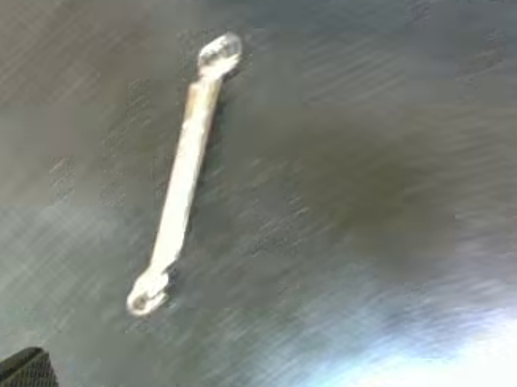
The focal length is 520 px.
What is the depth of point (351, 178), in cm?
33.3
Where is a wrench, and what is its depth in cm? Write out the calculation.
Position in the image: (219, 54)
Endpoints: (140, 315), (226, 34)
Apparent size = sqrt((226 - 140)**2 + (315 - 34)**2) = 294 px
Actual size ~ 20.8 cm
Depth = focal length * actual size / apparent size = 520 * 20.8 / 294 = 36.8 cm
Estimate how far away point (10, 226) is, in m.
0.39
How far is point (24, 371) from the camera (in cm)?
9.1
